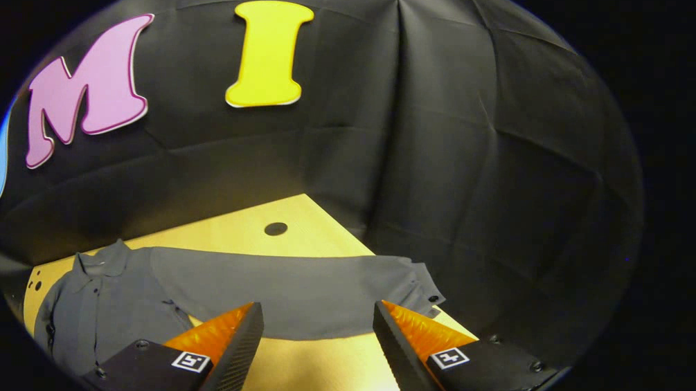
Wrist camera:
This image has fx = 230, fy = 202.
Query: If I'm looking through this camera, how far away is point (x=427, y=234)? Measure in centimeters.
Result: 62.8
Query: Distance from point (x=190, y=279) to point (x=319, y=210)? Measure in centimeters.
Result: 35.2
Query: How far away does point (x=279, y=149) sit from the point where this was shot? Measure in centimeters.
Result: 51.5
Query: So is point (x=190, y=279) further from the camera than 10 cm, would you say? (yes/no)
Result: Yes.
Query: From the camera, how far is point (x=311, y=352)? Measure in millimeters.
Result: 205
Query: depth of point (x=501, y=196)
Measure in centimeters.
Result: 51.2
